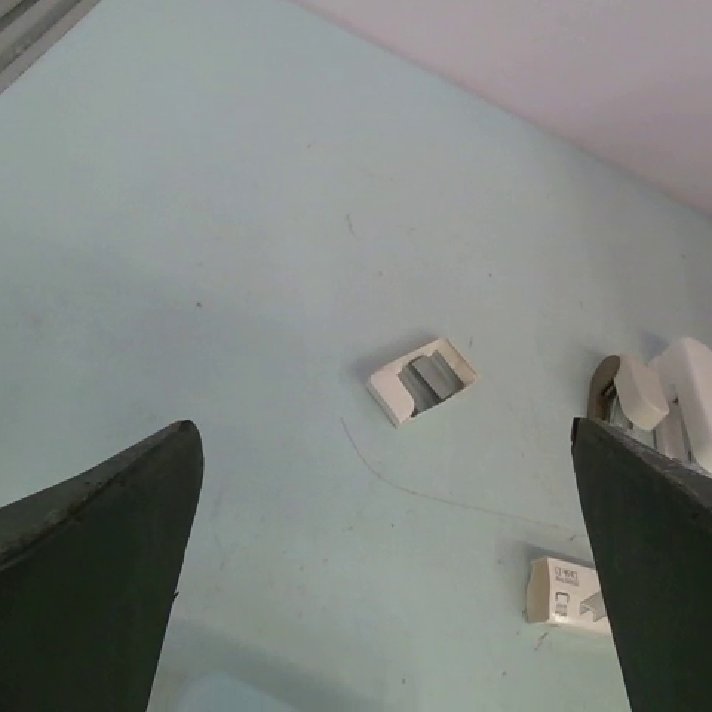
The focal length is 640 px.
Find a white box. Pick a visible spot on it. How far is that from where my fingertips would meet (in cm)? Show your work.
Where the fingertips would meet: pixel (386, 434), depth ≈ 14.9 cm
White box: pixel (562, 589), depth ≈ 29.4 cm
Ahead = object depth − fingertip depth = 29.4 − 14.9 = 14.5 cm
Right of the fingertips ≈ 8.0 cm
Down from the fingertips ≈ 9.0 cm
Straight-line distance = √(ahead² + right² + down²) = √(14.5² + 8.0² + 9.0²) = 18.8 cm
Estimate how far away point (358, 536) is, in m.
0.29
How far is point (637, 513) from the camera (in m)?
0.11
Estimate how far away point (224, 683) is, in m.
0.23
